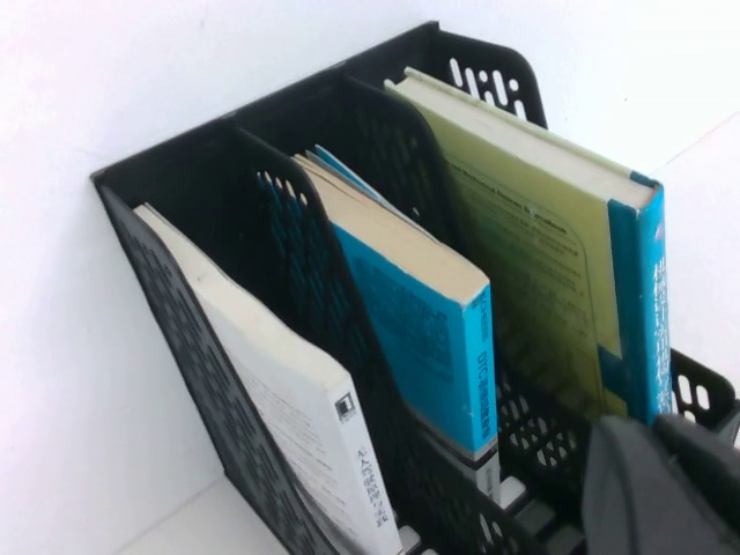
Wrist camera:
Looking through the camera, the spot at (286,405) is about 314 mm away.
Measured from the camera, the spot at (569,394) is 451 mm away.
Depth comparison of the spot at (527,163) and the spot at (633,64): the farther is the spot at (633,64).
The distance from the camera to the spot at (413,170) is 435 mm.
